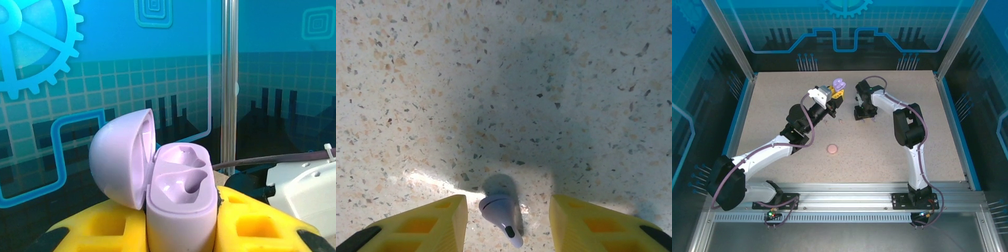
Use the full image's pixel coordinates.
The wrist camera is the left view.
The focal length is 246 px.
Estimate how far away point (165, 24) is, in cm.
64.5
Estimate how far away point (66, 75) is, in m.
0.50
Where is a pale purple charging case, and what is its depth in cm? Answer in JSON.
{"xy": [179, 210], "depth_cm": 6.0}
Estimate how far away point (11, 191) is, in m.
0.46
